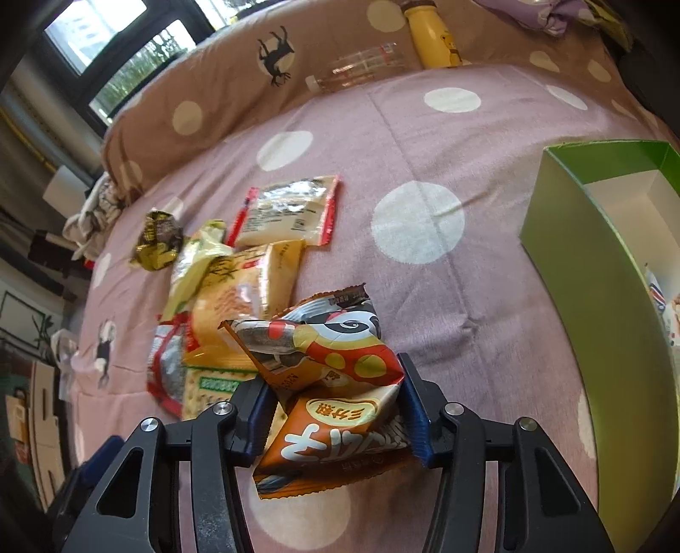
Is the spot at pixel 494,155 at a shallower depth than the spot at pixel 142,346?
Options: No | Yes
Yes
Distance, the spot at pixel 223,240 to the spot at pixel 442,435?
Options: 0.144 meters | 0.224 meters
0.224 meters
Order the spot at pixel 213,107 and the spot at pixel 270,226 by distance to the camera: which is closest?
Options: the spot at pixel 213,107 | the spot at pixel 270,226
the spot at pixel 270,226
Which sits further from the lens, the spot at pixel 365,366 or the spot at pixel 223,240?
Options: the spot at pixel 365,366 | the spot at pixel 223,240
the spot at pixel 223,240
